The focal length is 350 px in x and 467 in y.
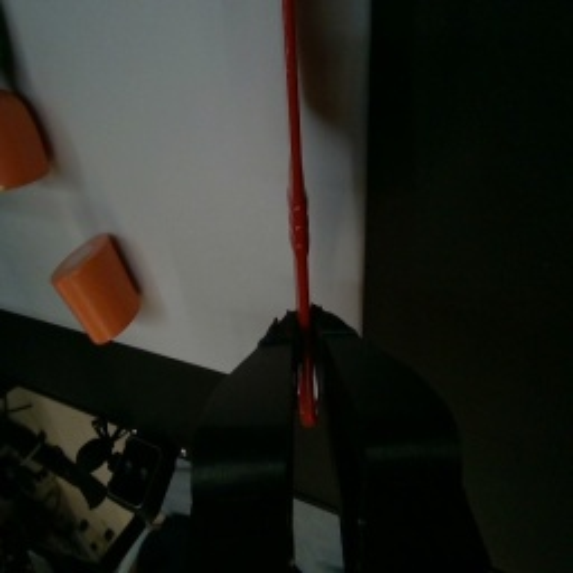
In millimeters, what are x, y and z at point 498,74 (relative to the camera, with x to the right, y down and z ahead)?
(76, -57, 124)

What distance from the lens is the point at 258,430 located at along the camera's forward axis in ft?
0.24

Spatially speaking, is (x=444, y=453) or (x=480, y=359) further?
(x=480, y=359)

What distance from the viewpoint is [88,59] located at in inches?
7.24

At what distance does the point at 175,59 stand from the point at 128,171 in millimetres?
67

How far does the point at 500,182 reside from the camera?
13.8 cm

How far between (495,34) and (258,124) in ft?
0.31

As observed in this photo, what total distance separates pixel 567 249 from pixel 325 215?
9.9 cm

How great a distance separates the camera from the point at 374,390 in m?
0.08

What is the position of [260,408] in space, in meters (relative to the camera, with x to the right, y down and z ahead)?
(-0.006, 0.021, 0.080)

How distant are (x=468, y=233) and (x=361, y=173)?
0.165 feet

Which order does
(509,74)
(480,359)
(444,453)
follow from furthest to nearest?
(480,359)
(509,74)
(444,453)

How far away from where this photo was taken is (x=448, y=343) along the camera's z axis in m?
0.18

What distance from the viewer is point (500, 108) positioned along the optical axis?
0.13 metres

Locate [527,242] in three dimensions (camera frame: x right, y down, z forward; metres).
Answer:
(0.099, -0.014, 0.143)

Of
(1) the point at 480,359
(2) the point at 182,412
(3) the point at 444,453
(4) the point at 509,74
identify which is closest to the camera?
(3) the point at 444,453

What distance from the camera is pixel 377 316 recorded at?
186 millimetres

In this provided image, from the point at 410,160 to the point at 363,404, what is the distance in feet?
0.32

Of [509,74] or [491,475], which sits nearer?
[509,74]

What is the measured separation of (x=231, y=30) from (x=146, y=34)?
0.05 m

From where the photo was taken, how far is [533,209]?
0.451ft

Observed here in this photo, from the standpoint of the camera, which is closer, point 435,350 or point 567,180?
point 567,180

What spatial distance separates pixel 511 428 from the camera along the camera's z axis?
0.605ft
